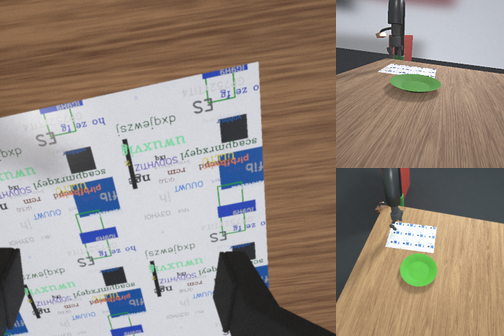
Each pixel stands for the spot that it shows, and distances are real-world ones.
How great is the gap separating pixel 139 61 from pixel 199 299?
0.148 m

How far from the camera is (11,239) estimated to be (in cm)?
18.6

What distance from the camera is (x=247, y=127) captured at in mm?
178

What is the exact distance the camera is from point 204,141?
17.8 centimetres

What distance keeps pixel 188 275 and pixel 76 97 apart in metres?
0.124

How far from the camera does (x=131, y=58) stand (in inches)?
6.13

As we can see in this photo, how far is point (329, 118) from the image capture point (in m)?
0.182

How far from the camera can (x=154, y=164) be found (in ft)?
0.587

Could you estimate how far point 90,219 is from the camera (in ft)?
0.614

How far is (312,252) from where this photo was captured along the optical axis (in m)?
0.218

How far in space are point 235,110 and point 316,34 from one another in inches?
1.83

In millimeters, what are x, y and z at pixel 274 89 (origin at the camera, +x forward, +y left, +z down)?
(172, -49, -37)

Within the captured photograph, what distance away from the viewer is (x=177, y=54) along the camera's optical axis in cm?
15.8

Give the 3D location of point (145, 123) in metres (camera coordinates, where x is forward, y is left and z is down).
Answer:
(0.169, 0.011, -0.021)

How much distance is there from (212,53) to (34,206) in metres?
0.117

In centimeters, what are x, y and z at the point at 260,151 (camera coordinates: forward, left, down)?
(18.5, -4.6, -0.8)
